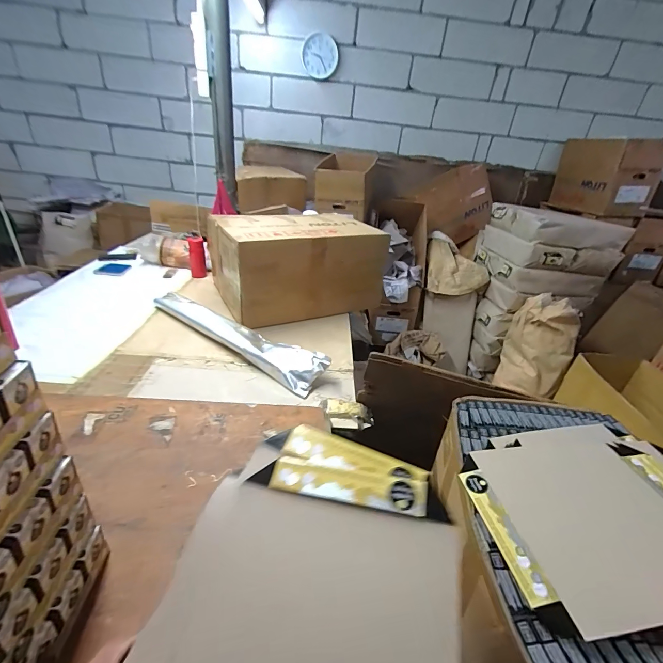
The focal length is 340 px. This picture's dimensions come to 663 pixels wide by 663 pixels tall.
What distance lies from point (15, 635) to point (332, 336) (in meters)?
0.997

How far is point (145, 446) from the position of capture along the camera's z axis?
74.2cm

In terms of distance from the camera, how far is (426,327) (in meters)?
2.537

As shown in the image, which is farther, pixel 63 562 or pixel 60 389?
pixel 60 389

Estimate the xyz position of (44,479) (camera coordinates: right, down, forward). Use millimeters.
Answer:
(-344, 178, 410)

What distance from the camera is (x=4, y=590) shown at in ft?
1.165

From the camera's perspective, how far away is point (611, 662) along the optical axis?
0.357m

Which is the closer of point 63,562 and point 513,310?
point 63,562

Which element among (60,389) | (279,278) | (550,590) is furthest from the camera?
(279,278)

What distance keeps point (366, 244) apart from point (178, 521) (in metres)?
1.086

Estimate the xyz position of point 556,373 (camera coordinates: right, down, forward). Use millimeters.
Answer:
(1253, 234, 1909)

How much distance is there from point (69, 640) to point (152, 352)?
76.8 cm

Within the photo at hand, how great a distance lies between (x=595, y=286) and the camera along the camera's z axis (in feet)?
6.984

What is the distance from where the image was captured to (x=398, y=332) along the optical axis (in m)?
2.422

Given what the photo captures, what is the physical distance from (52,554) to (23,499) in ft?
0.324

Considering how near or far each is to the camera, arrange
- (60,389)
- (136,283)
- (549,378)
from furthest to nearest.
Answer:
(549,378)
(136,283)
(60,389)

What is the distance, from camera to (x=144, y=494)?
642mm

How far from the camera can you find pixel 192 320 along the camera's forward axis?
4.107 feet

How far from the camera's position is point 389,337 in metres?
2.457

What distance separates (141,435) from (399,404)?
0.625 meters

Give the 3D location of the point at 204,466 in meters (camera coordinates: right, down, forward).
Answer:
(-0.262, 0.277, 0.706)

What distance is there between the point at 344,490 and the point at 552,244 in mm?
2116

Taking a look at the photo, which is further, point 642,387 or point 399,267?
point 399,267
